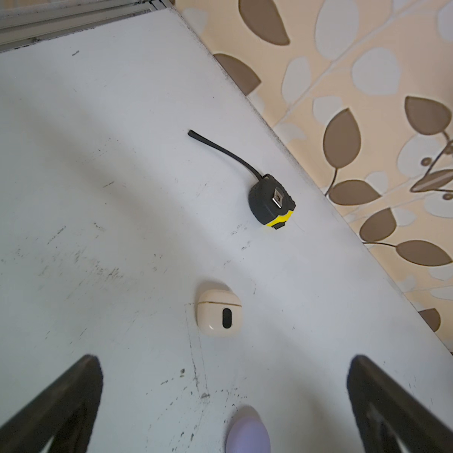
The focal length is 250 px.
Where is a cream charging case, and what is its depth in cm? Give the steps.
Position in the image: (220, 304)
Endpoints: (196, 313), (242, 313)
Span in the image = 242 - 196 = 46 px
Actual span: about 5.0 cm
Depth = focal length * actual span / span in the image = 250 * 5.0 / 46 = 27.2 cm
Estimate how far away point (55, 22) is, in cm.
31.6
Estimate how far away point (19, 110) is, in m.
0.231
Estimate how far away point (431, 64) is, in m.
0.390
